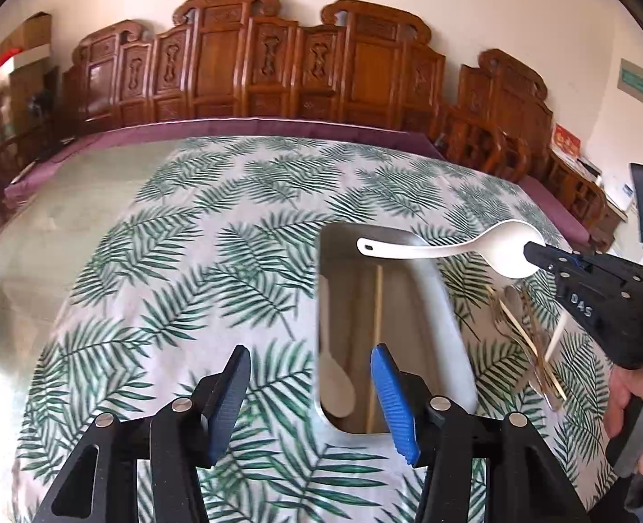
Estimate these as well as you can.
Point (x=407, y=173) or point (x=372, y=132): which one is nearer the camera? Answer in JSON. Answer: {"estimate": "point (x=407, y=173)"}
Along the viewing direction, how far away is point (x=429, y=270)? [centimeters] A rough figure will do. Answer in JSON. Answer: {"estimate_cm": 28}
How far from the camera would you say point (x=249, y=70) is? [centimeters] A rough figure will do. Answer in JSON. Answer: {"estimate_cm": 101}
